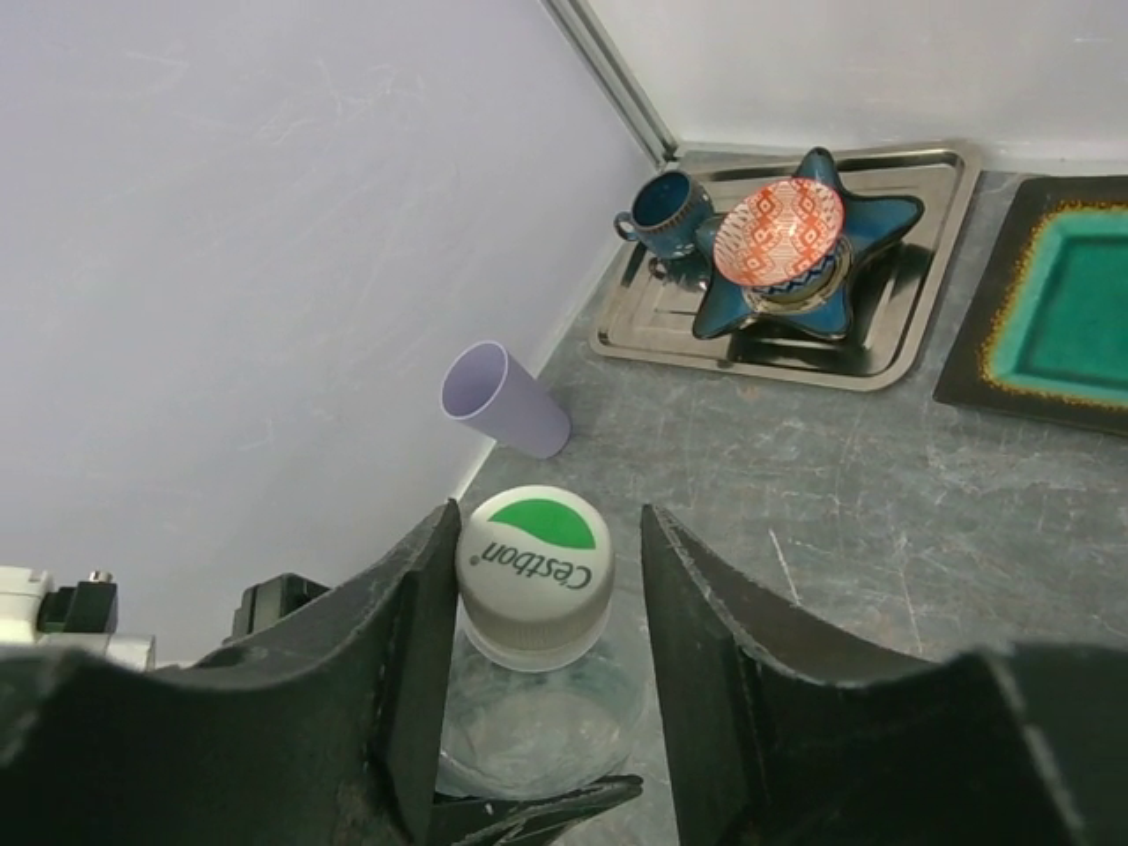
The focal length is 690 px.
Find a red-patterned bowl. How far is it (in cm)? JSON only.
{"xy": [778, 242], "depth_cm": 65.0}
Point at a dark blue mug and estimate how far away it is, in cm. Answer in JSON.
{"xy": [663, 219], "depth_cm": 75.8}
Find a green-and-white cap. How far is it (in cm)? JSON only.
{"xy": [534, 545], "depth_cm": 13.6}
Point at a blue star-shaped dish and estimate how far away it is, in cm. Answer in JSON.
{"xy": [878, 221], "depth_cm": 59.1}
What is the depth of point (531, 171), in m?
0.801
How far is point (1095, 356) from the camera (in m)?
0.470
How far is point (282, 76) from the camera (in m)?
0.607
